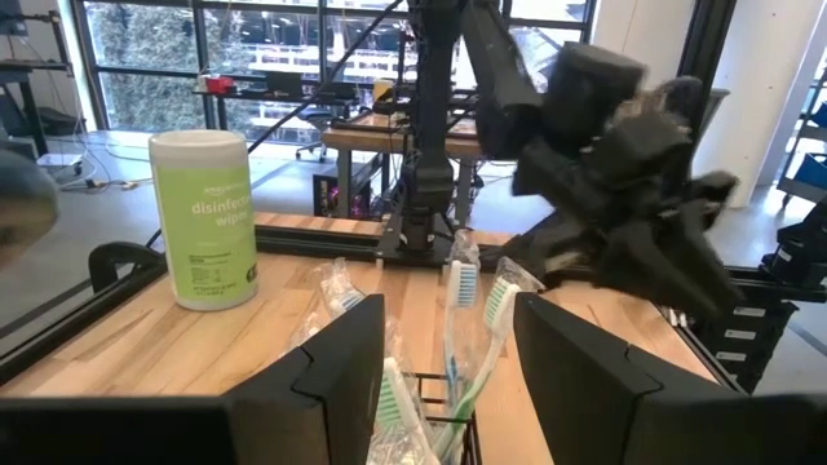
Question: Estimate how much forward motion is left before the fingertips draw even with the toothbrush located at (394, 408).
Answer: 104 mm.

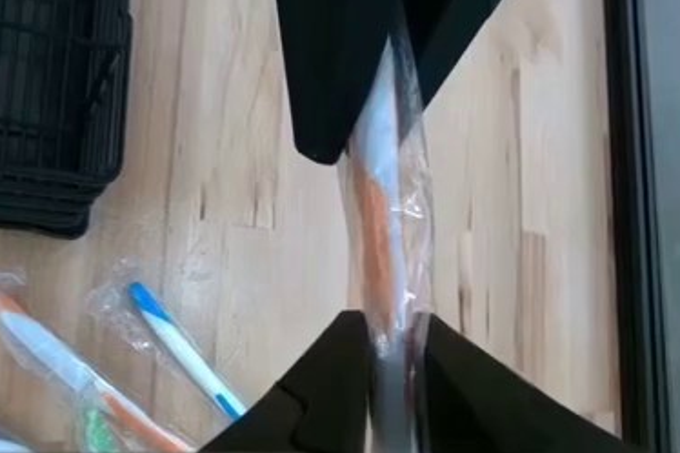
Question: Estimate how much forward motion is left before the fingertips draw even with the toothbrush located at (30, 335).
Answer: 111 mm.

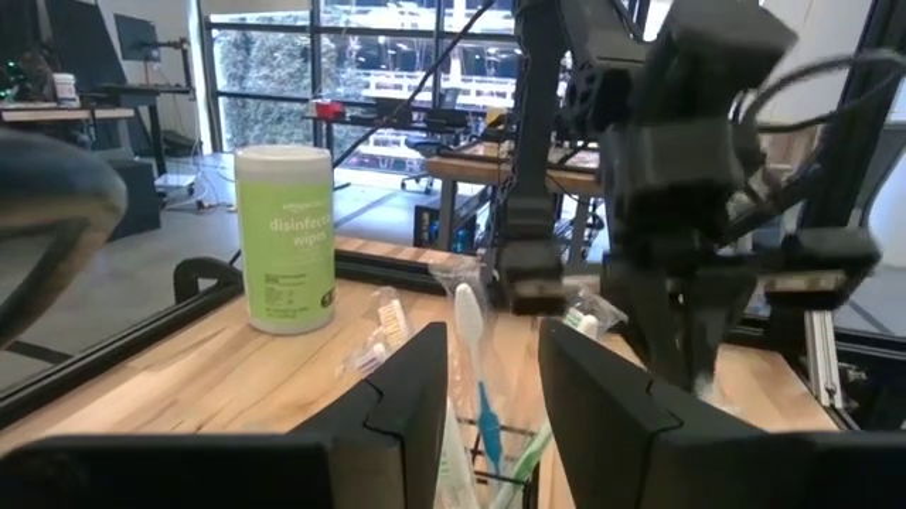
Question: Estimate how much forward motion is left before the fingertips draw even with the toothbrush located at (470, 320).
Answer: 118 mm.

